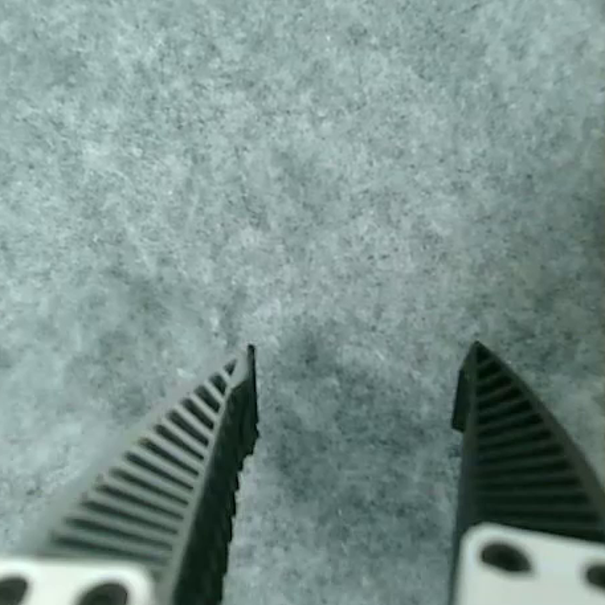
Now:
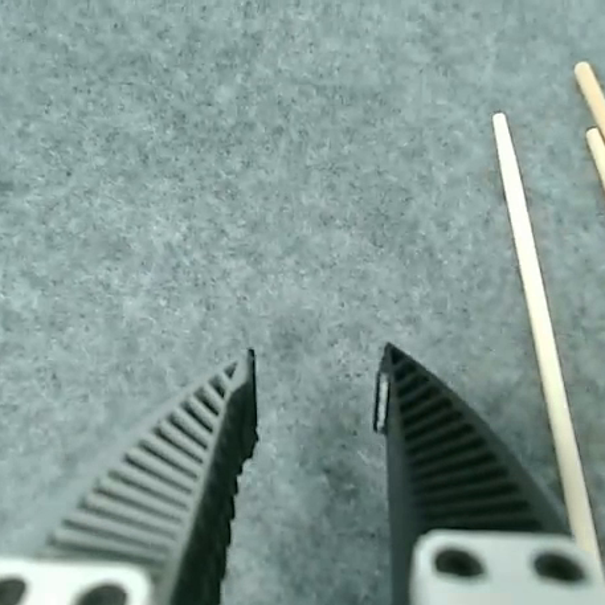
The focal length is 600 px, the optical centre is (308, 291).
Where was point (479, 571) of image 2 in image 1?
on the gripper
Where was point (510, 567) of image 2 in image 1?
on the gripper
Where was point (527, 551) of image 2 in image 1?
on the gripper
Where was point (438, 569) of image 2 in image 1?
on the gripper
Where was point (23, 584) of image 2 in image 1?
on the gripper
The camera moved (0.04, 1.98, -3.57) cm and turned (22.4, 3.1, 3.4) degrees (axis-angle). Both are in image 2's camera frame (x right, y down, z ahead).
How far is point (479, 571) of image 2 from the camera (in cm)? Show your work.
Same point in image 1: it moves with the camera, so can't triangulate
Depth by eye ≈ 7.3 cm
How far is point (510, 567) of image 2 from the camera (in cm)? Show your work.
Same point in image 1: it moves with the camera, so can't triangulate
Depth by eye ≈ 7.2 cm
